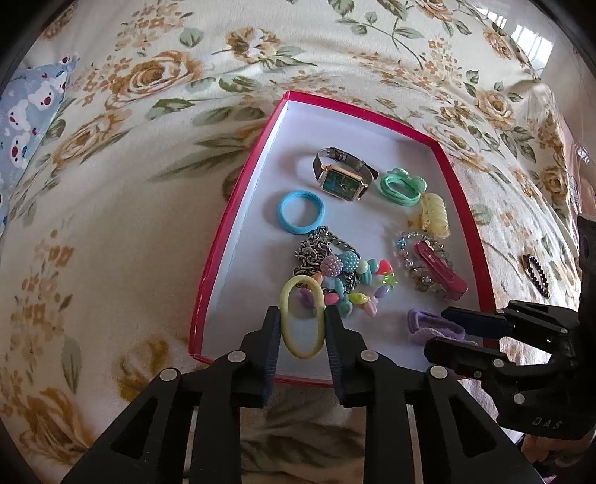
the red box @ [235, 207] depth from viewpoint ... 146 millimetres
the surface at [266, 347] depth from viewpoint ... 86 millimetres
the surface at [179, 344] depth from viewpoint ... 118 millimetres
the surface at [306, 402] depth from viewpoint ... 119 millimetres
the surface at [307, 143] depth from viewpoint ... 224 millimetres
the surface at [108, 207] depth from viewpoint ... 158 millimetres
the red box @ [235, 207] distance from the surface at [307, 143] ... 127 millimetres
